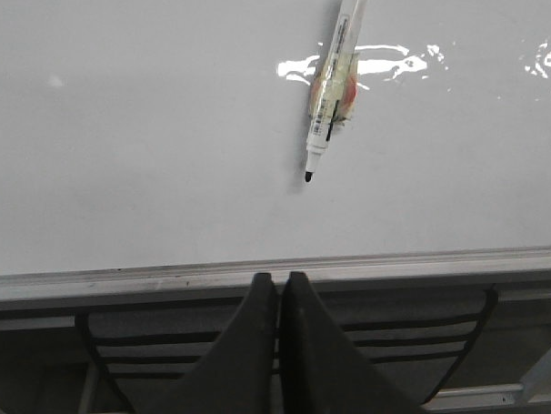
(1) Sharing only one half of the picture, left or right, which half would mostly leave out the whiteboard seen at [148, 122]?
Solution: Right
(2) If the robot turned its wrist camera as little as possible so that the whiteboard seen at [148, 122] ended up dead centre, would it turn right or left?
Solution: Left
